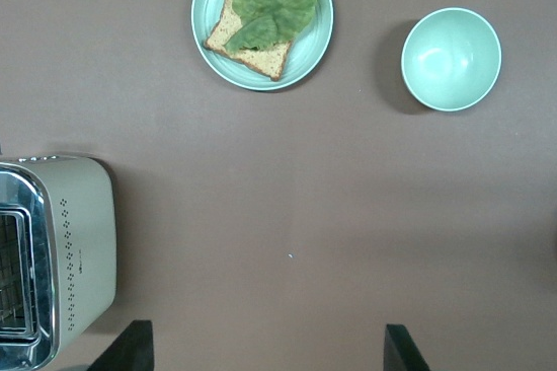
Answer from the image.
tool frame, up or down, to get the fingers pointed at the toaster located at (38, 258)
down
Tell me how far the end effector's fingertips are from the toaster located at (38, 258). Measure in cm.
39.1
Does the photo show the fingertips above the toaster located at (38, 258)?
no
